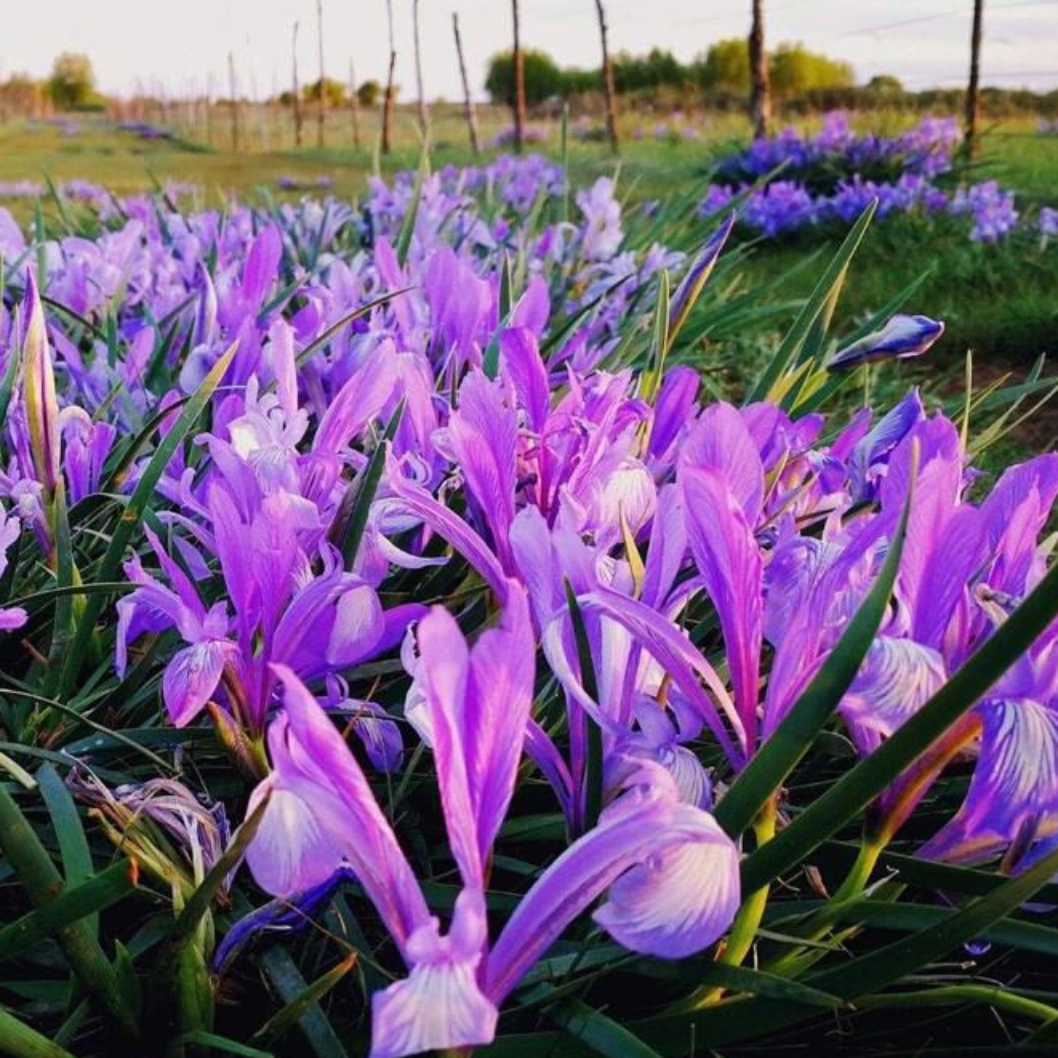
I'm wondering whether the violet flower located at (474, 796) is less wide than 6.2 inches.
yep
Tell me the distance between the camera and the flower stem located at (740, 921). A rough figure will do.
11 inches
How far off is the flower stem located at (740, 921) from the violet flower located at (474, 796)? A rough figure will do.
2 inches
